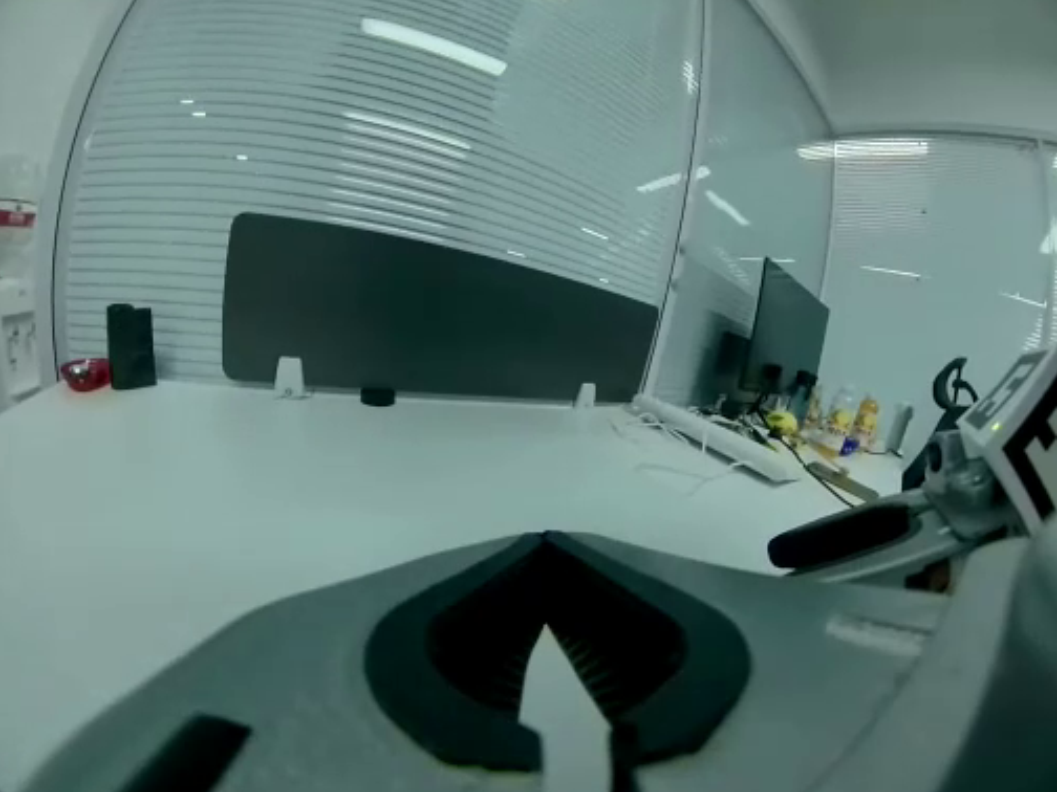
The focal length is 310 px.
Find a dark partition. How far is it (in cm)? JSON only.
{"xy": [420, 313], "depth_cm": 46.0}
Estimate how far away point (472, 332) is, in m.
0.507
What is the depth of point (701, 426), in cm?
55.4
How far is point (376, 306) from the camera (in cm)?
42.8
